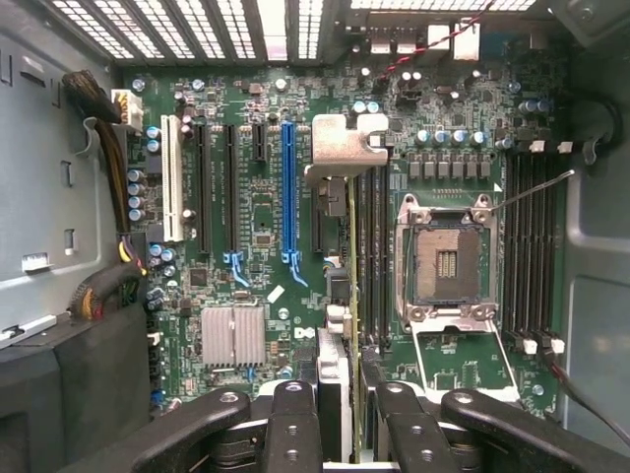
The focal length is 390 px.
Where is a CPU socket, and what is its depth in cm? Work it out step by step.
Pixel: (445, 281)
Edges: (446, 208), (446, 326)
Size in pixels = 326 - 208 = 118 px
True size ≈ 8.6 cm
Depth = focal length × true size / size in pixels = 390 × 8.6 / 118 = 28.4 cm
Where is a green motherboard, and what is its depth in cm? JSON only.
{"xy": [460, 96], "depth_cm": 28.0}
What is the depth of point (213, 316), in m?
0.274
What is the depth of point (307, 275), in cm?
28.3
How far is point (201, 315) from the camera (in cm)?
27.2
